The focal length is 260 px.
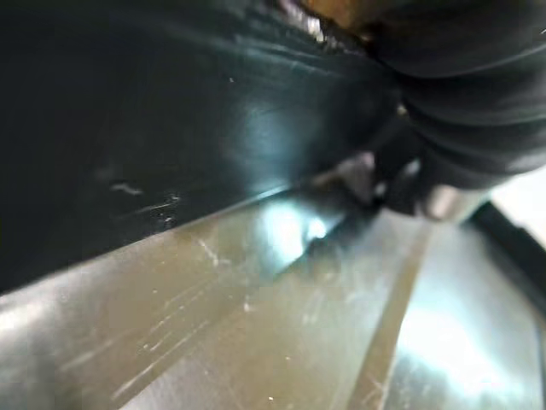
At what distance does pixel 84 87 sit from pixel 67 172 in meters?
0.028

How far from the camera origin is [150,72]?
0.069 meters

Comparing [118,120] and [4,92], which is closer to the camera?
[4,92]

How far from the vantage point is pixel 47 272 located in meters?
0.101

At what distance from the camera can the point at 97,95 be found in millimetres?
65

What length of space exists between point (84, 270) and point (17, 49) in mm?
83

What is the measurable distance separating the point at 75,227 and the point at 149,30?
74 millimetres

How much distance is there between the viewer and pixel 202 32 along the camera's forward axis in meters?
0.069

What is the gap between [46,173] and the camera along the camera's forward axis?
0.072 metres

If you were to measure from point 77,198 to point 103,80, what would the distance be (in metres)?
0.043

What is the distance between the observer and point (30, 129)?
0.197 feet

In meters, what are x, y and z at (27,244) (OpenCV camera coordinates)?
(-0.083, 0.011, 0.085)

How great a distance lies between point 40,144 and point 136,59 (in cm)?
3.2

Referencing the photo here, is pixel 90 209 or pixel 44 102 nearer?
pixel 44 102

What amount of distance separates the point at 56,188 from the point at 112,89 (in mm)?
36

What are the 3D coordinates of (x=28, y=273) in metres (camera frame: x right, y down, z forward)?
(-0.089, 0.022, 0.091)

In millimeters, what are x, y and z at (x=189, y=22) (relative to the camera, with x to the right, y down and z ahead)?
(-23, -47, 66)

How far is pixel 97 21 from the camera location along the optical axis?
0.179 ft

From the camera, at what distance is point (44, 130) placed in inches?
2.47

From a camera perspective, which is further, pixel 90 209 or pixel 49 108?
pixel 90 209

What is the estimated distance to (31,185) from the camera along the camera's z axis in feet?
0.236
